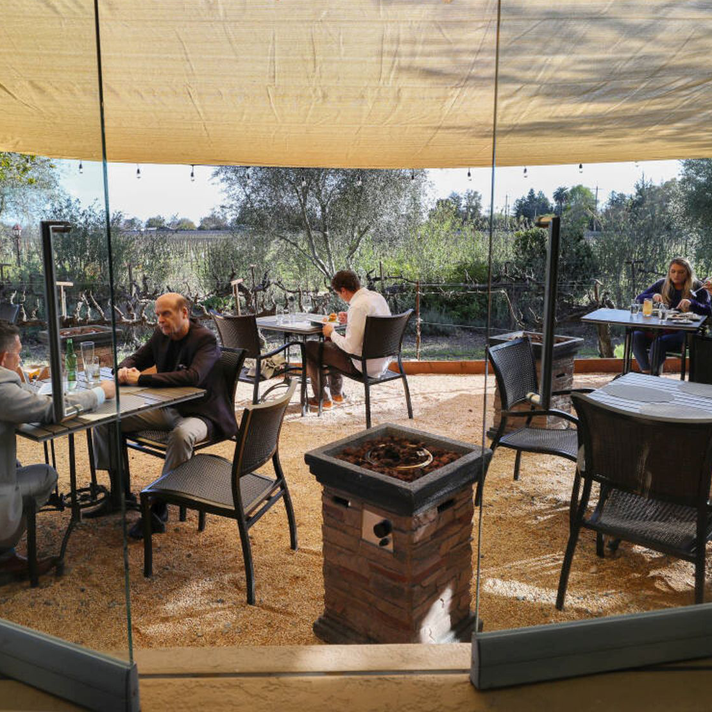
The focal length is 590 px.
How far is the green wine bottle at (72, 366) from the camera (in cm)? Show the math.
Endpoints: (70, 337), (73, 388)
Actual size ~ 13.3 cm
Size in the image = sqrt((73 - 70)**2 + (388 - 337)**2) = 51 px
Depth = focal length * actual size / size in the image = 590 * 13.3 / 51 = 153.9 cm
